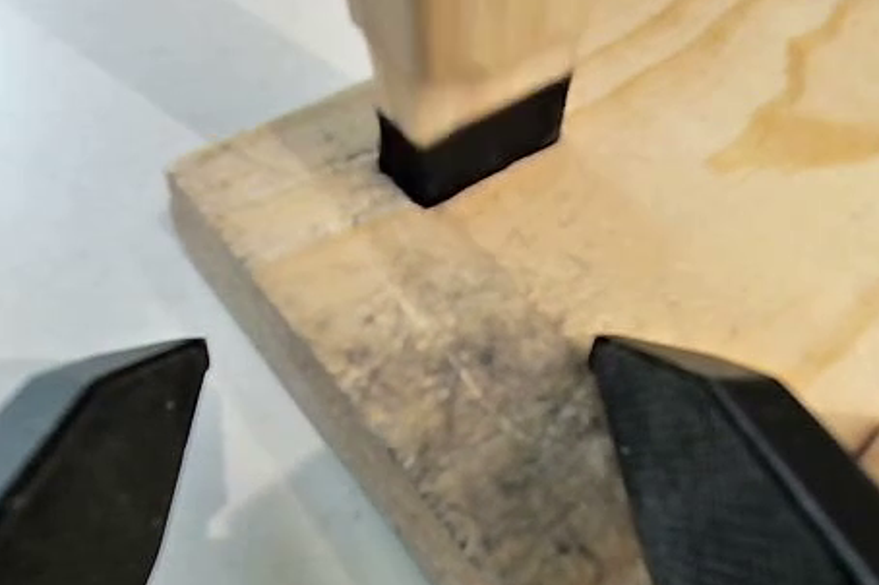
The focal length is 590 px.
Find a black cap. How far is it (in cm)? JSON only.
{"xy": [473, 134], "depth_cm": 10.9}
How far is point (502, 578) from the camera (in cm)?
8.3
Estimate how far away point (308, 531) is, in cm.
10.4
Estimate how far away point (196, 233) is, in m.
0.11
